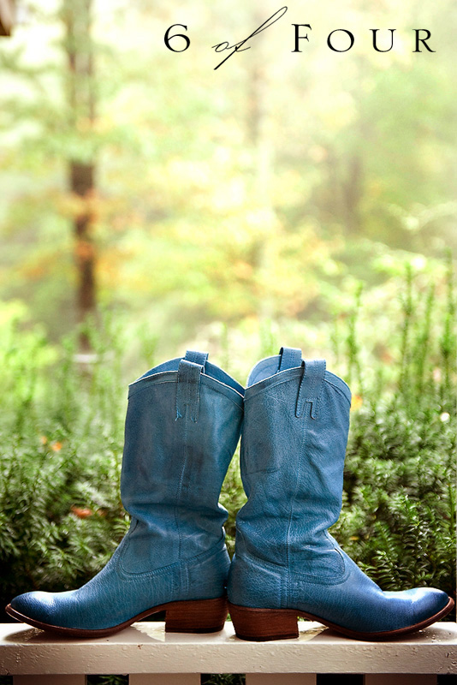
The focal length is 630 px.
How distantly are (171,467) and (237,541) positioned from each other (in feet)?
0.50

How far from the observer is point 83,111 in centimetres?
575

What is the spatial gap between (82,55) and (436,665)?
20.2ft

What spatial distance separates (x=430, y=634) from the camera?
95cm

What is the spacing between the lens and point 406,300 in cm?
172

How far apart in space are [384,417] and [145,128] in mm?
5169

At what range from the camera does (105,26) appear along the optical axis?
6027 mm

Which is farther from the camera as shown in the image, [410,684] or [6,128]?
[6,128]

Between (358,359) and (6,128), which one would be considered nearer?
(358,359)

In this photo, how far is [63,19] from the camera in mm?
5625

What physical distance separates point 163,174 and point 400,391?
4877mm

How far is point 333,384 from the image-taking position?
929mm

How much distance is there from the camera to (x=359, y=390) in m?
1.74

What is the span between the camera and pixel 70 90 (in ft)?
19.1

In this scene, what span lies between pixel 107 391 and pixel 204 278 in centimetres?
441

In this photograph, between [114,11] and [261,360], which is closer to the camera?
[261,360]

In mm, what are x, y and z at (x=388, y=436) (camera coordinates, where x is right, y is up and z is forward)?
(373, -218, 1455)

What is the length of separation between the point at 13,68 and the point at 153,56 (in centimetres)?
135

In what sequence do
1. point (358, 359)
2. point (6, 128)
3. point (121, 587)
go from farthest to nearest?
point (6, 128) > point (358, 359) > point (121, 587)

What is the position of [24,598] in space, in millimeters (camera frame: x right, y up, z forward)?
(-293, -367, 898)

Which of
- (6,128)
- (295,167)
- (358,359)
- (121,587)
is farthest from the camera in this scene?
(295,167)

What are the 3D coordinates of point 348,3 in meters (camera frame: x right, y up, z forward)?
(1.18, 3.33, 6.15)

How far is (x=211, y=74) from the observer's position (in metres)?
6.47
